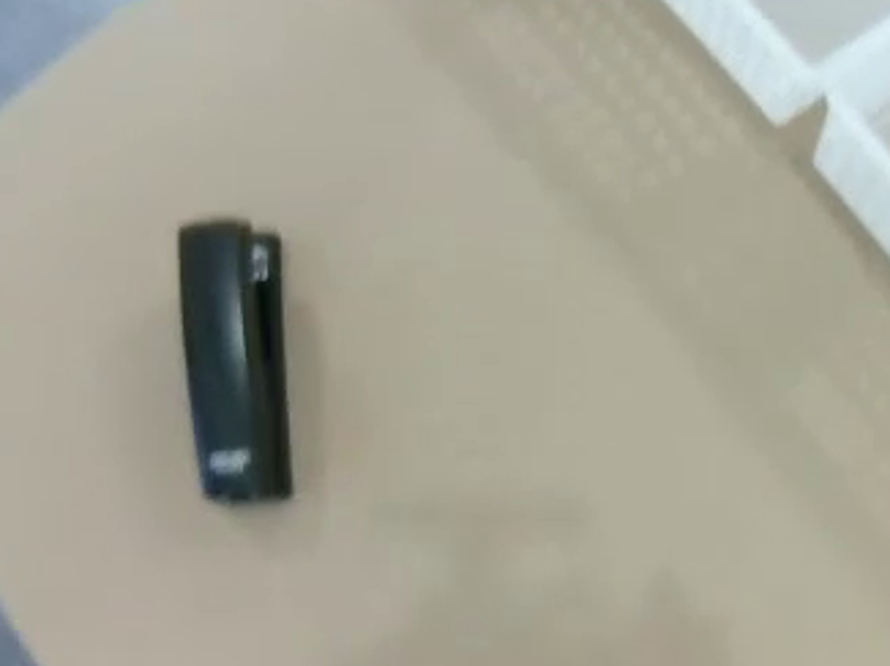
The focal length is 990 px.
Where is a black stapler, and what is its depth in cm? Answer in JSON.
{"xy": [233, 263], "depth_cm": 37.0}
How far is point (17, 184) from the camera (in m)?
0.424
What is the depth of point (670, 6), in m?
0.445
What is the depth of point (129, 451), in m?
0.412
